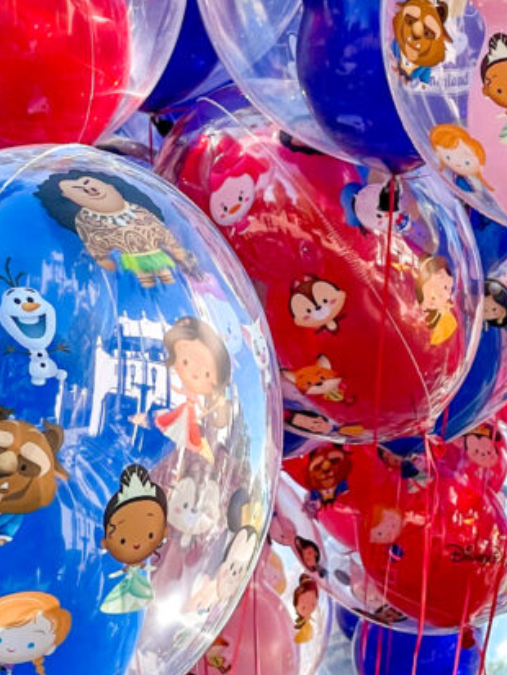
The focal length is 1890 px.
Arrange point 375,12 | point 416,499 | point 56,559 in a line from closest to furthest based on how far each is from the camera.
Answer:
point 56,559 → point 375,12 → point 416,499

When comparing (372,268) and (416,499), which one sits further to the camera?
(416,499)

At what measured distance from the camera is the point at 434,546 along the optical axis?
13.0ft

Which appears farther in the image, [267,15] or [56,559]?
[267,15]

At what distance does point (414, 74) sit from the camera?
9.30ft

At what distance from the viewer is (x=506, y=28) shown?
8.91 feet

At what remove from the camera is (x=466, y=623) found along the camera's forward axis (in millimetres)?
4120

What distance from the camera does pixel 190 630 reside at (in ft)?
8.03

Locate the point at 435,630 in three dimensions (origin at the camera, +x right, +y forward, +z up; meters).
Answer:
(0.40, 4.18, -0.64)

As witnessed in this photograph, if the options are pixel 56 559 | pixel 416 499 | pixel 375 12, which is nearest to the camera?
pixel 56 559

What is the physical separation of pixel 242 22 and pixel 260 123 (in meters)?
0.30

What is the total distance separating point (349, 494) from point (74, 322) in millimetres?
1721

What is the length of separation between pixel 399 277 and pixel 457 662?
1485 millimetres

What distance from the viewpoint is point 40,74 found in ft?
9.35

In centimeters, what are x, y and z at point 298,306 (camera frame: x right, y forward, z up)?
(8, 332, 5)

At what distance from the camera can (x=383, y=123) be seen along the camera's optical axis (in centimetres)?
312

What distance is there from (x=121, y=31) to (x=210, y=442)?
32.0 inches

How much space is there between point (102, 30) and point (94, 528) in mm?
907

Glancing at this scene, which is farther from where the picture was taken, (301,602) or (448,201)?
(301,602)

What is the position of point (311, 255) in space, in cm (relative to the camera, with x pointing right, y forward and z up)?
(10, 330, 14)

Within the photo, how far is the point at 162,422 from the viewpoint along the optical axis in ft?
7.71

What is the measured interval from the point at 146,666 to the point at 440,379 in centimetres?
113

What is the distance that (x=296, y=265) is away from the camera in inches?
130
